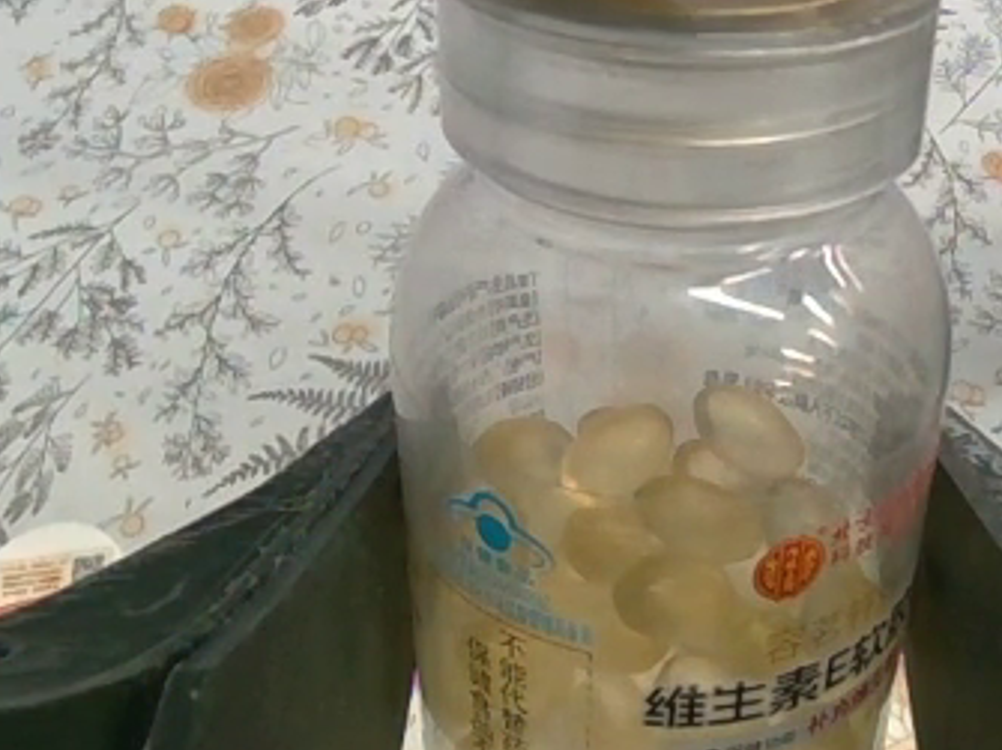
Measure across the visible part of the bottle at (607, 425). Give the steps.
True span: about 4.6 cm
Opposite edges: (399, 425), (937, 425)
Span in the image = 937 - 399 = 538 px
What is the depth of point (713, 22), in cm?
8.8
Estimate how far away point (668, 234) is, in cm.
9.3
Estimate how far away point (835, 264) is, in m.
0.10
